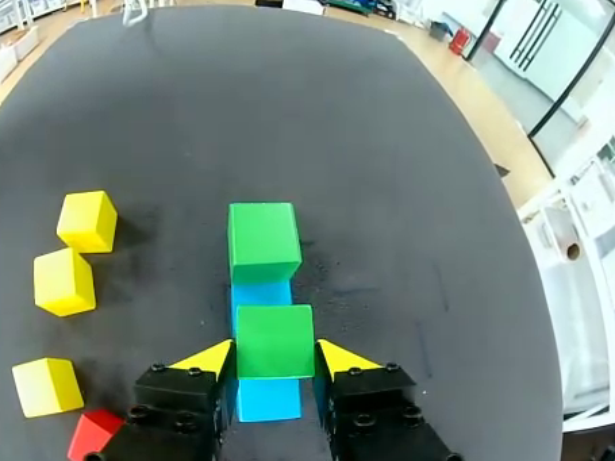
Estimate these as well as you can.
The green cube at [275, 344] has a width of 3 centimeters.
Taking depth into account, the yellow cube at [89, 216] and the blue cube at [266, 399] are 14 centimeters apart.
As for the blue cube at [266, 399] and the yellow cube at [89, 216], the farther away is the yellow cube.
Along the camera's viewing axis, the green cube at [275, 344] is 10 centimeters out.
